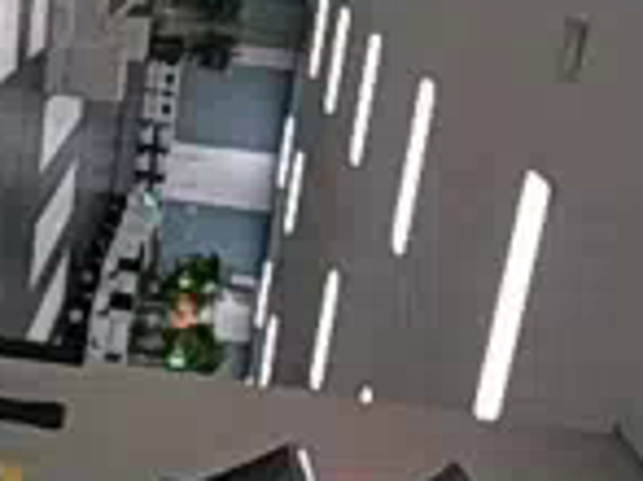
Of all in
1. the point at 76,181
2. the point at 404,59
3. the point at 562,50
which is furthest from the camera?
the point at 76,181

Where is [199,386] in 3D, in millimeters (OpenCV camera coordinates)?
(-424, 496, 3257)

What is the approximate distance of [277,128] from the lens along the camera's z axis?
14263 mm

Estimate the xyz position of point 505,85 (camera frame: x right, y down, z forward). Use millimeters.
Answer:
(923, -812, 5099)

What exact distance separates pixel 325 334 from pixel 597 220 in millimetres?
5290

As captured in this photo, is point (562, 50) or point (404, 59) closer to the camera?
point (562, 50)

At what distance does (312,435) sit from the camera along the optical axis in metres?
3.094

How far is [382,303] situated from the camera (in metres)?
7.139

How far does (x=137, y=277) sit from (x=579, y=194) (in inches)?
295.17

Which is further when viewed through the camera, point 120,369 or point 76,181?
point 76,181

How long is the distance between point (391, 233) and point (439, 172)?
1166 mm

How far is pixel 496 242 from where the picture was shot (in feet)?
16.308

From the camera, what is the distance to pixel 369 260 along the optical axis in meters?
7.739

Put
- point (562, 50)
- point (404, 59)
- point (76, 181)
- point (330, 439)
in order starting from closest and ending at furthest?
point (330, 439), point (562, 50), point (404, 59), point (76, 181)

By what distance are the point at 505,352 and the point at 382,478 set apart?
180.1cm

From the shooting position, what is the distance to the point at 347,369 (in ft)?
26.156

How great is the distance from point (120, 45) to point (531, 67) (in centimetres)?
330.5

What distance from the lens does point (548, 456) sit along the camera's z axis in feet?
10.638

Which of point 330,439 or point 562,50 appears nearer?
point 330,439

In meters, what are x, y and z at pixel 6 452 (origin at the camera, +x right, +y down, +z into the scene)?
(-0.903, 0.614, 2.673)

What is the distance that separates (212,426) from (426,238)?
343.0 centimetres

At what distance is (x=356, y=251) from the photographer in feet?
27.162

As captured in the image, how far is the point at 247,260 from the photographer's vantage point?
14772 mm
